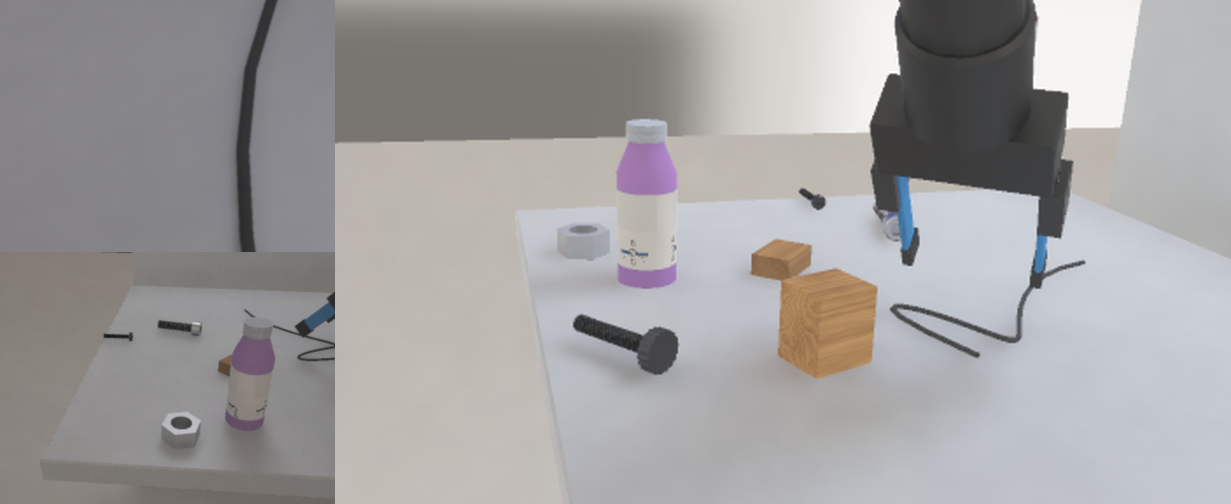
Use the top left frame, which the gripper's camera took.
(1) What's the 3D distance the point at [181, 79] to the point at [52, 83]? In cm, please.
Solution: approx. 4.3 centimetres
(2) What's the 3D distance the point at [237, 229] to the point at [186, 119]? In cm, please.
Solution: approx. 4.0 centimetres
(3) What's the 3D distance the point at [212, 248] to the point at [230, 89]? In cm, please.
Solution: approx. 5.5 centimetres
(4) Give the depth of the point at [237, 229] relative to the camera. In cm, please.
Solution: approx. 20.8 centimetres
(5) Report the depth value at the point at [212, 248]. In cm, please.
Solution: approx. 20.5 centimetres
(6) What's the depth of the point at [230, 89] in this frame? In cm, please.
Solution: approx. 23.2 centimetres
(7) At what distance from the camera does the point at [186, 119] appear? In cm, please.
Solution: approx. 22.6 centimetres
